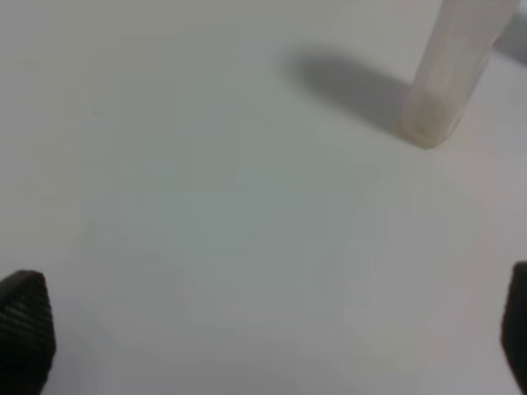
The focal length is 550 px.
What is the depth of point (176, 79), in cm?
44.0
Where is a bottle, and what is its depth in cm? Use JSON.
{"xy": [455, 59], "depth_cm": 35.4}
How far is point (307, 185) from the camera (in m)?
0.373
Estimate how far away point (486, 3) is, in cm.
32.5
